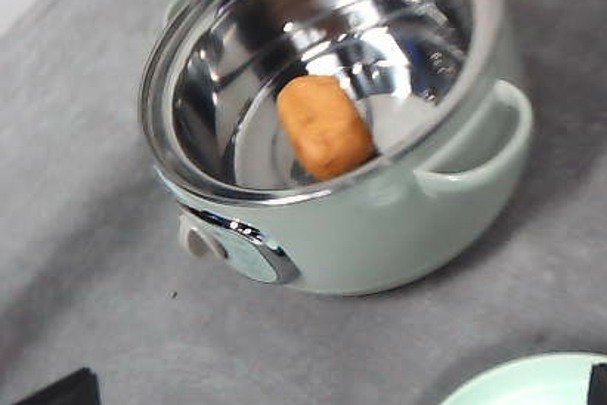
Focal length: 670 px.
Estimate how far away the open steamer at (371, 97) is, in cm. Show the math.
Real span ≈ 22.1 cm
Edge pixels: (157, 169), (514, 50)
Apparent span = √((514 - 157)² + (169 - 50)²) = 376 px
Distance from the camera = focal length · real span / apparent span = 670 · 22.1 / 376 = 39.4 cm
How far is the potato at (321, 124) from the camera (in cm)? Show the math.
Real span ≈ 4.8 cm
Edge pixels: (289, 141), (355, 108)
Apparent span = √((355 - 289)² + (141 - 108)²) = 74 px
Distance from the camera = focal length · real span / apparent span = 670 · 4.8 / 74 = 43.5 cm
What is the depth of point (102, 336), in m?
0.526
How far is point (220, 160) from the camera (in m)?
0.459
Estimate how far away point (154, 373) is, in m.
0.492
